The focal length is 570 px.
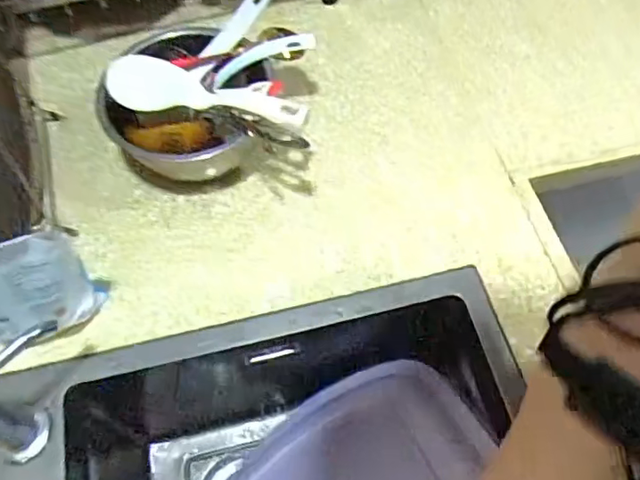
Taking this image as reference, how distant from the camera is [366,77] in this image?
0.653 metres

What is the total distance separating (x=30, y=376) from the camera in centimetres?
48.6

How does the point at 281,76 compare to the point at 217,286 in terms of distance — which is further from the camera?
the point at 281,76

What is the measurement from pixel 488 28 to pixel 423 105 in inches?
6.03

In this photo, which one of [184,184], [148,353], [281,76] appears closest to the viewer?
[148,353]

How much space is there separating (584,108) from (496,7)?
17.6 cm

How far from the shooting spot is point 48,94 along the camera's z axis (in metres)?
0.643

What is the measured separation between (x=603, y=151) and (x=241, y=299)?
0.407 meters

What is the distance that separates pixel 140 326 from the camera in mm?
517

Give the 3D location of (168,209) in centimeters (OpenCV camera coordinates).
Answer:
(-15.3, -3.1, 57.7)

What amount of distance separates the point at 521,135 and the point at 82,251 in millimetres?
476

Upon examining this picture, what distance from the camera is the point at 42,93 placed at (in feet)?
2.107

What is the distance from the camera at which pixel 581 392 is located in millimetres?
346

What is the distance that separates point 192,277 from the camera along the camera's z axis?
54.1 cm

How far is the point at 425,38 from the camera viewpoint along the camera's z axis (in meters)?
0.693

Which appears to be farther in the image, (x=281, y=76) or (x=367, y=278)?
(x=281, y=76)

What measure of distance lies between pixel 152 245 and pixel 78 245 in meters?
0.072

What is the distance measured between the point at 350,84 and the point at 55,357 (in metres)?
0.413

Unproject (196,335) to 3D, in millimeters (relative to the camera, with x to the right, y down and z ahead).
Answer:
(-110, 85, 509)

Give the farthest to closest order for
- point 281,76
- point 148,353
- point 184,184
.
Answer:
point 281,76
point 184,184
point 148,353

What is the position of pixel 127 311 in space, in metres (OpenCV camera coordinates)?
(-0.177, 0.066, 0.525)

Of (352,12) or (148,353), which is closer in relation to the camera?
(148,353)

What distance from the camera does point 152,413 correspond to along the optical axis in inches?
26.00
